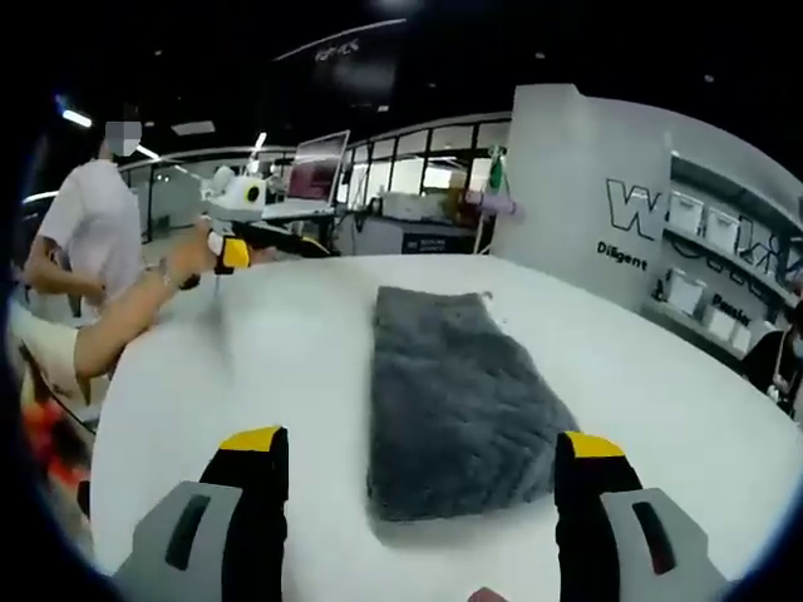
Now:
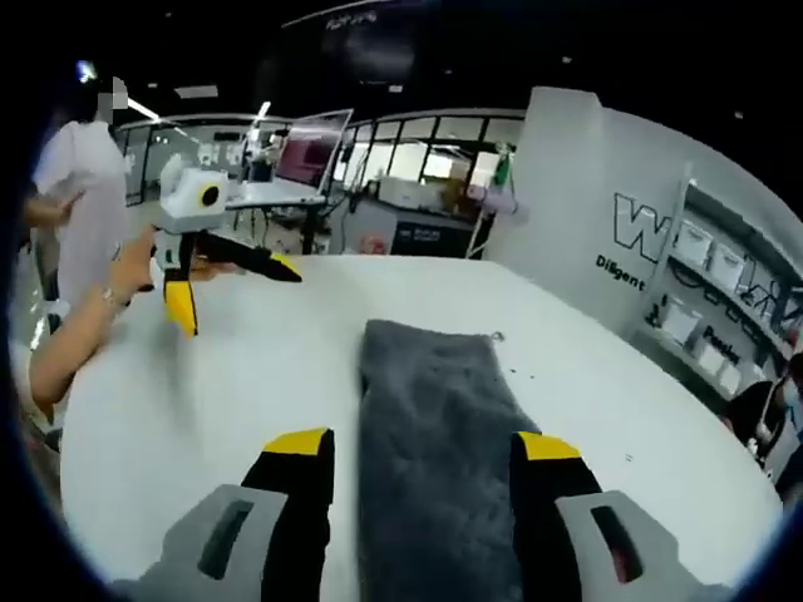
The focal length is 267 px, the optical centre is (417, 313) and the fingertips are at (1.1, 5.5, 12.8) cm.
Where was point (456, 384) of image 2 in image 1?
[454, 328]
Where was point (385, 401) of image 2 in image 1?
[394, 342]
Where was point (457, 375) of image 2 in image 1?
[452, 319]
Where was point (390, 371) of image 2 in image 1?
[397, 317]
